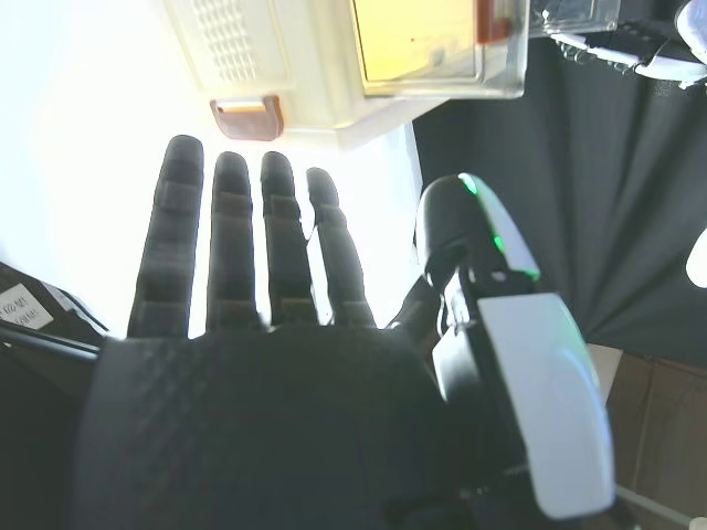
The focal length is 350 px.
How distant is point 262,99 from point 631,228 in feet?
2.990

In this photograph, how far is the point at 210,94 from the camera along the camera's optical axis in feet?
0.806

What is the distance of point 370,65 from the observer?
0.650 feet

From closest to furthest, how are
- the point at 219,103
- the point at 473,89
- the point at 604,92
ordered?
the point at 473,89 → the point at 219,103 → the point at 604,92

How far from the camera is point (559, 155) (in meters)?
0.791

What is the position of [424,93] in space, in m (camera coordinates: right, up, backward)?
(0.037, 0.101, -0.183)

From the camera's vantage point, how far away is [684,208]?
2.322ft

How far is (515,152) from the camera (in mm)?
840

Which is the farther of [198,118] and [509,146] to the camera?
[509,146]

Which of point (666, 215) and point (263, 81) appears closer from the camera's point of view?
point (263, 81)

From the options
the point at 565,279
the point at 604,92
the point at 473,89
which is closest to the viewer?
the point at 473,89

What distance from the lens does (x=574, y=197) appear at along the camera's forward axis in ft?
2.713

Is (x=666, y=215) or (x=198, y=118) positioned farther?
(x=666, y=215)

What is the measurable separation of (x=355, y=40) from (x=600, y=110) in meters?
0.751

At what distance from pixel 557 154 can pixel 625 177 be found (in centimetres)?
15.1

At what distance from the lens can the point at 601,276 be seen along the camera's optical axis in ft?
2.972

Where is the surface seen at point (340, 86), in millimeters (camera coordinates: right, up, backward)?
(-8, 112, -196)

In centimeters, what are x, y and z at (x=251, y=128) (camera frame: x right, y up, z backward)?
(-7.1, 10.7, -23.8)

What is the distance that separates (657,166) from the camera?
695 millimetres

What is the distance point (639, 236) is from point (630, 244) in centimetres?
2.8

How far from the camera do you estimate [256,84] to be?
21.8 cm

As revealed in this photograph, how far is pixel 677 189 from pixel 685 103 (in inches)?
6.79

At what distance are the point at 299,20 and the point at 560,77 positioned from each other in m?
0.752
